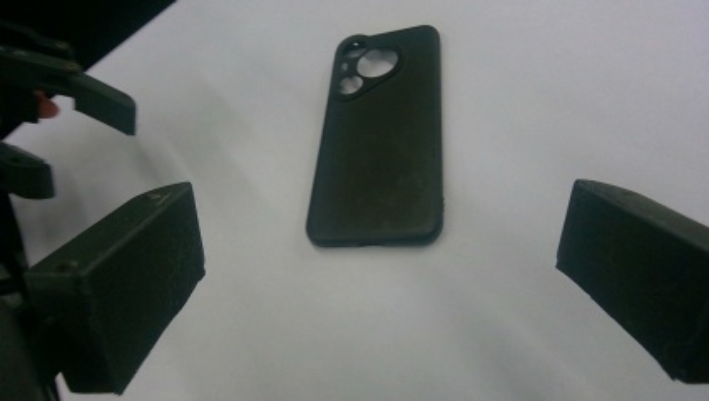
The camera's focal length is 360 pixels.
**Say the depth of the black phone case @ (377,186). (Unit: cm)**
Its depth is about 20.7 centimetres.

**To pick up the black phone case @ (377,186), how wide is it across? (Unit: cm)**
7.6 centimetres, roughly.

